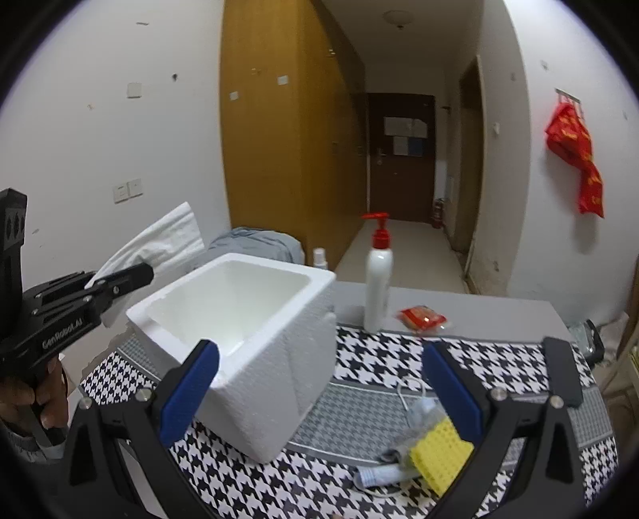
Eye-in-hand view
Operator: distance camera the tissue at [160, 244]
Round it. Say it as you would aloud.
Robot: seventeen centimetres
Operator: How far back from the lens is the red packet at [423, 317]? Round it. Say it as you would aloud.
Robot: forty centimetres
Operator: Is the worktop at [360, 411] out past 12 centimetres from the camera? Write 1 for yes and 0 for no.
Robot: 1
Operator: How far is the red packet at [423, 317] to the tissue at [160, 244]? Round it. Say it as you would aloud.
Robot: forty centimetres
Operator: Next, the distance between the surface at [368, 192] and the worktop at [360, 411]. Round it. Say it as you would aloud.
Robot: three hundred eighty-one centimetres
Operator: Distance, the surface at [262, 311] to the surface at [146, 237]? Round it. Say it as you would aloud.
Robot: nineteen centimetres
